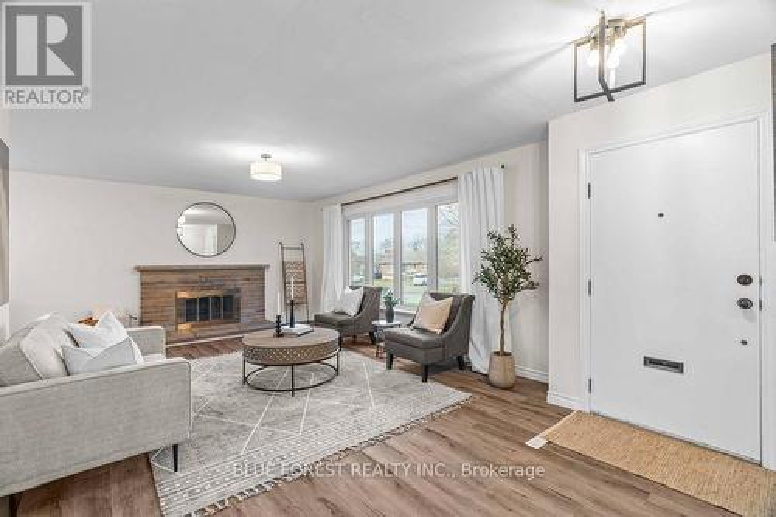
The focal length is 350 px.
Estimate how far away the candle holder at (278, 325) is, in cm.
355.1
